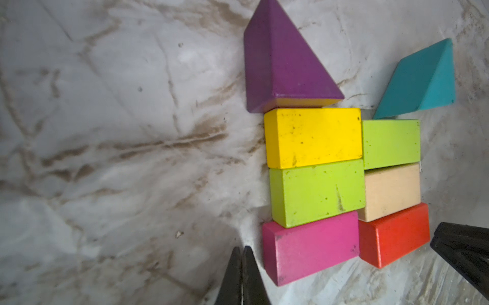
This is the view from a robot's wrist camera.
Q1. How far is the teal triangle seen at <421, 84> from where the picture was taken, in centimeters?
A1. approx. 11.2 centimetres

Q2. Judging by the image, how wide do you think the lime green block seen at <314, 192> is, in centimeters?
A2. approx. 2.9 centimetres

Q3. Estimate the distance from the camera to the yellow block seen at <309, 137>. Answer in centimeters.
A3. approx. 9.4 centimetres

